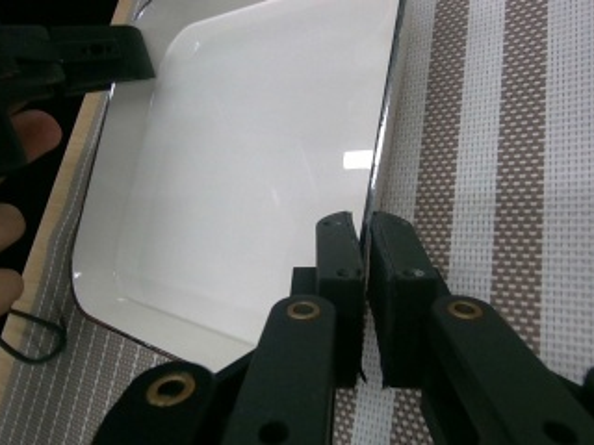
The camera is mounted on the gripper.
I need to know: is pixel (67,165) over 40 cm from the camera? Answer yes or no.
no

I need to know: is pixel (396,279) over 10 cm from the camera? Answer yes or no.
no

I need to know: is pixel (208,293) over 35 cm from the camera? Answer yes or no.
no

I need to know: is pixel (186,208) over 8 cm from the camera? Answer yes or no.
yes

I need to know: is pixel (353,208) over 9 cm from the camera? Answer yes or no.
yes

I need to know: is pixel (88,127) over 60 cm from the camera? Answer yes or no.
no

